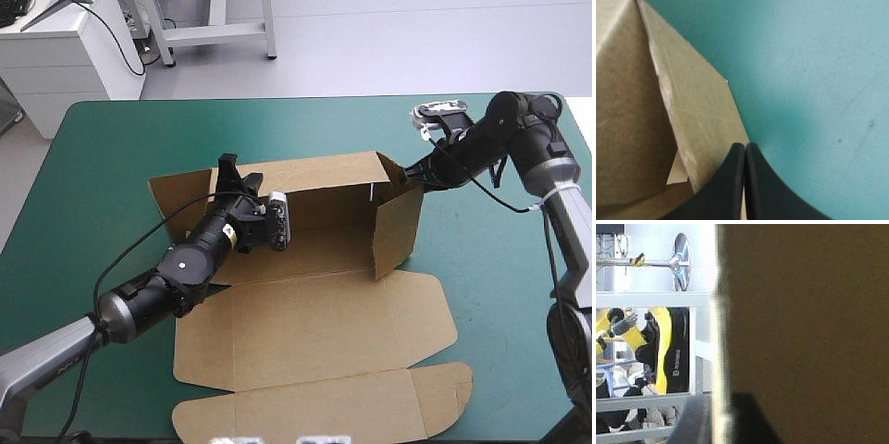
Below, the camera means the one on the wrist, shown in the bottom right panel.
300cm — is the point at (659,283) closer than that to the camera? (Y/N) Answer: N.
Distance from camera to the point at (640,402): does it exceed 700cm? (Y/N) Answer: N.
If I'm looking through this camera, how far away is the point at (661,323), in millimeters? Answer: 3392mm.
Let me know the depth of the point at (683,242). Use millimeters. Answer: 3451mm.
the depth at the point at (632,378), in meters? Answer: 3.922m.
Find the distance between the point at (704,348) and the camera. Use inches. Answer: 111.2in.
